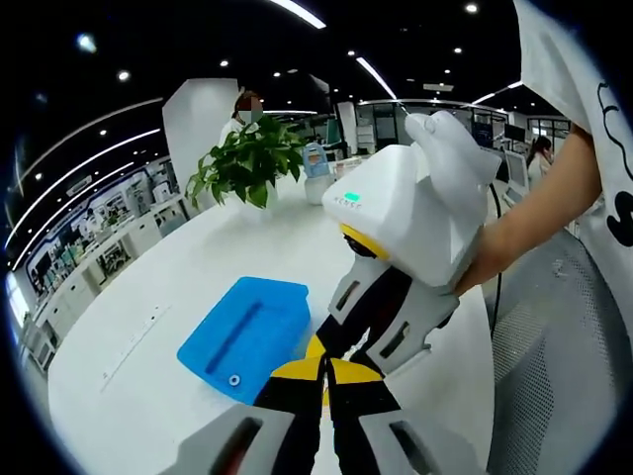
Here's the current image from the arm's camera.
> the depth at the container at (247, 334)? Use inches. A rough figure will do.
Somewhere near 11 in.
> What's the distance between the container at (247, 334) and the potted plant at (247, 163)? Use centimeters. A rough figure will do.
Roughly 40 cm in a straight line.
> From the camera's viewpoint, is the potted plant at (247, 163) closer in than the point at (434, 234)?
no
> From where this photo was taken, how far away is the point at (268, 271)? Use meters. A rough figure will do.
0.41 m.
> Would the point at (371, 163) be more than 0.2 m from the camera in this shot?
no
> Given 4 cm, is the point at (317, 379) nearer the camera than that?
no
